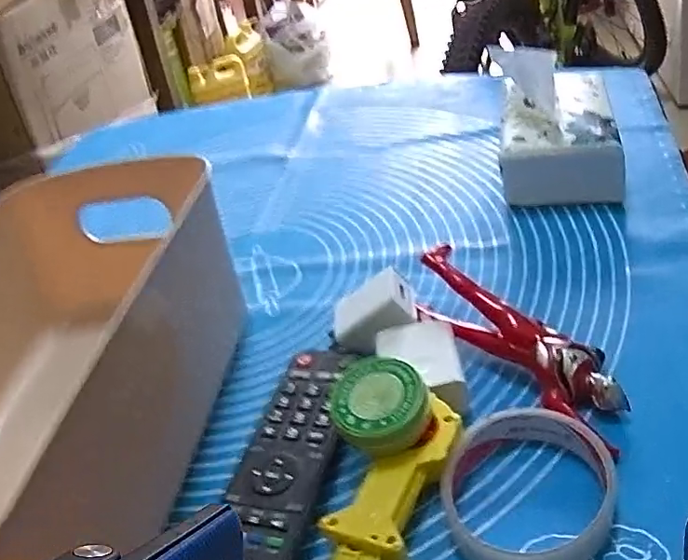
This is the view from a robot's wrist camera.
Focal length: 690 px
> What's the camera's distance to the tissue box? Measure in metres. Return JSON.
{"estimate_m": 0.465}
